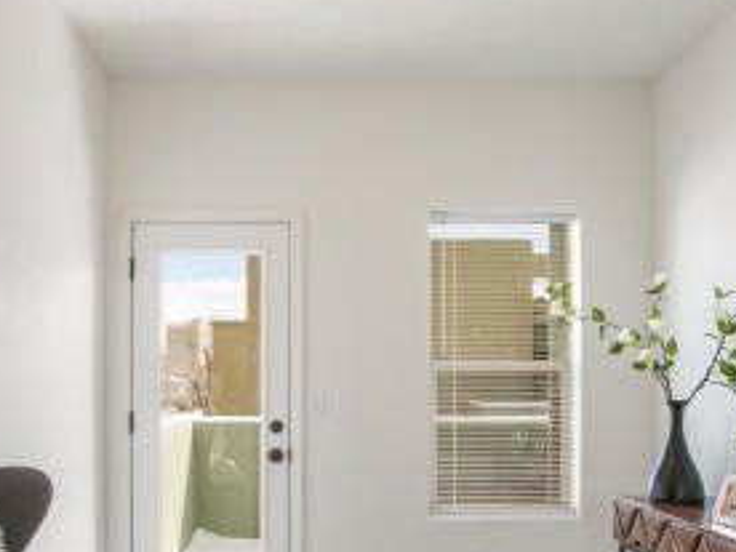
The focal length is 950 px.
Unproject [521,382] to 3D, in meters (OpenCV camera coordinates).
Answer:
(0.75, 0.53, 4.68)

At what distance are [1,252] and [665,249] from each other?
9.83ft

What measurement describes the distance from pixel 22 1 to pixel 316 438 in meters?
2.26

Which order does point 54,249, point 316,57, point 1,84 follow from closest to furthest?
point 1,84
point 54,249
point 316,57

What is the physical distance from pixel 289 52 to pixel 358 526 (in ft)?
7.18

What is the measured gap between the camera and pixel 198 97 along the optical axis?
4.62 metres

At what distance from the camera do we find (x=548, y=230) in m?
4.76

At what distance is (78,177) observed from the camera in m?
3.95

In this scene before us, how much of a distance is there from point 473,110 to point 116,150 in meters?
1.71

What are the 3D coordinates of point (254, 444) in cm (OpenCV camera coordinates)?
(-55, 81, 447)

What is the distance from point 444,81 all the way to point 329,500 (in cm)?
207

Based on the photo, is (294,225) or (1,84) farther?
(294,225)

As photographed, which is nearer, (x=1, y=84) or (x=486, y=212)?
(x=1, y=84)

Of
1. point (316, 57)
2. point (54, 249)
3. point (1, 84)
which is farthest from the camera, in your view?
point (316, 57)

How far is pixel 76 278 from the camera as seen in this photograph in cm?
387

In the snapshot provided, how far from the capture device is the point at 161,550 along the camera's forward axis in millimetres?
4353

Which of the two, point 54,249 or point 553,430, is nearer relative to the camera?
point 54,249

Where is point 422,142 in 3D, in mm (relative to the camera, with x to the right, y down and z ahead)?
(252, -620, 4675)

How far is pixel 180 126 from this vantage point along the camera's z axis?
15.1 ft

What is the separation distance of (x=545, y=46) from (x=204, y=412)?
2244mm

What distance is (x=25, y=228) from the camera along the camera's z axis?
317 centimetres

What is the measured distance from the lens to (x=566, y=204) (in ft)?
15.4

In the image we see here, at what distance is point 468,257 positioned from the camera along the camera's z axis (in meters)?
4.71
